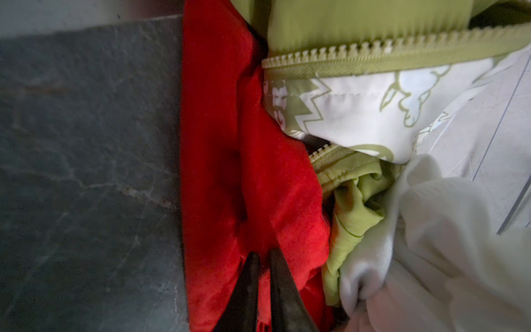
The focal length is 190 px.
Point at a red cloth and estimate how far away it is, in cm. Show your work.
Position in the image: (224, 143)
Edge pixels: (180, 168), (310, 163)
Apparent span = sqrt((310 - 180)^2 + (168 - 163)^2) = 130 px
Physical span: about 6.0 cm
Depth = focal length * physical span / apparent span = 190 * 6.0 / 130 = 8.8 cm
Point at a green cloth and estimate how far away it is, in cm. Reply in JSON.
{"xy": [360, 175], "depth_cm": 8.6}
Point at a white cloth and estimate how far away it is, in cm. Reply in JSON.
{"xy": [456, 282], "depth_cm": 7.4}
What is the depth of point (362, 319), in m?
0.107
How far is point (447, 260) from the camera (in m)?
0.076
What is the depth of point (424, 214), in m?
0.076
